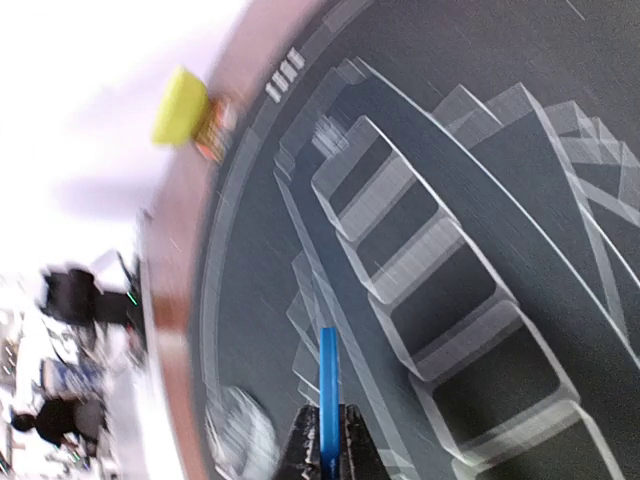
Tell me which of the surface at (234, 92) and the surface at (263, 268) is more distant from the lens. The surface at (234, 92)
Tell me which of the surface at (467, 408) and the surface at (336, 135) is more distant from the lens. The surface at (336, 135)
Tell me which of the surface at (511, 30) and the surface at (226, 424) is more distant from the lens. The surface at (226, 424)
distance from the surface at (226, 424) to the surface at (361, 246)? 15.5 centimeters
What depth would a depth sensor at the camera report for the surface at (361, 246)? 14.3 centimeters
